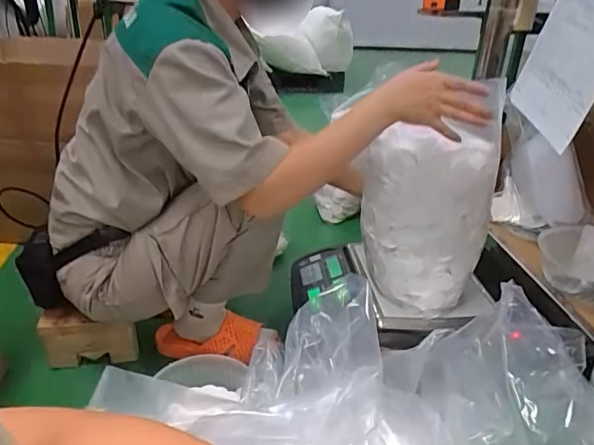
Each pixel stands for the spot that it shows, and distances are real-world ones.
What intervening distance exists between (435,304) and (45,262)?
2.396 feet

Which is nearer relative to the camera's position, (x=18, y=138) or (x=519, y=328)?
(x=519, y=328)

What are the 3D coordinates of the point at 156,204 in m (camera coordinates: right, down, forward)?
(-0.228, -0.029, 0.794)

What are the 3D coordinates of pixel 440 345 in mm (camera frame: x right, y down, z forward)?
(213, 182, 725)

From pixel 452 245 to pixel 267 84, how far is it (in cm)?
50.4

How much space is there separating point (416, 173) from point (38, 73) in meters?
0.86

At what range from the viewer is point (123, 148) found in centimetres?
76.8

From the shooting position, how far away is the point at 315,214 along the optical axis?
1.53 meters

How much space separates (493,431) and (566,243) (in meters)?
0.51

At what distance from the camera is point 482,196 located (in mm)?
805

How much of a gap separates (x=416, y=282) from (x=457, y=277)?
0.07 meters

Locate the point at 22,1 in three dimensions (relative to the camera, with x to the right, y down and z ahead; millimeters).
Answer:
(-1181, -952, 2099)

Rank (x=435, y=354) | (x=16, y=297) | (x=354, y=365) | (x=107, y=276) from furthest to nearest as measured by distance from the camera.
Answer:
(x=16, y=297) → (x=107, y=276) → (x=435, y=354) → (x=354, y=365)

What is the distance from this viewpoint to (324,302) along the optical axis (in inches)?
24.64

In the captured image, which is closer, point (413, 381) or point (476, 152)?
point (413, 381)

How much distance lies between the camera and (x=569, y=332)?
658 millimetres

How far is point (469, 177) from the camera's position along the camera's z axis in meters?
0.78

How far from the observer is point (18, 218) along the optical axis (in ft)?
3.57

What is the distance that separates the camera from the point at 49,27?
2.26 metres

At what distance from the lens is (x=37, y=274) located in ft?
3.07

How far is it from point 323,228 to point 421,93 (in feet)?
2.93

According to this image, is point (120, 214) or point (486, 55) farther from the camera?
point (486, 55)

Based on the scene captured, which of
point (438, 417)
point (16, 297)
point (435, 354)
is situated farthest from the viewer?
point (16, 297)
